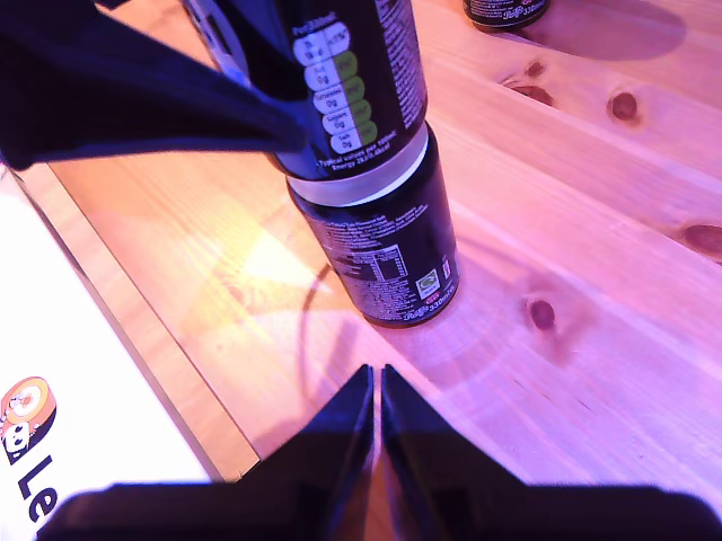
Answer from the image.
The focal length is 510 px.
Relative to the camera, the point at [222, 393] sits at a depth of 28.3 cm.
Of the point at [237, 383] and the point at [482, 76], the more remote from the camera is the point at [482, 76].
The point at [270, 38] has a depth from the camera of 12.7 cm.
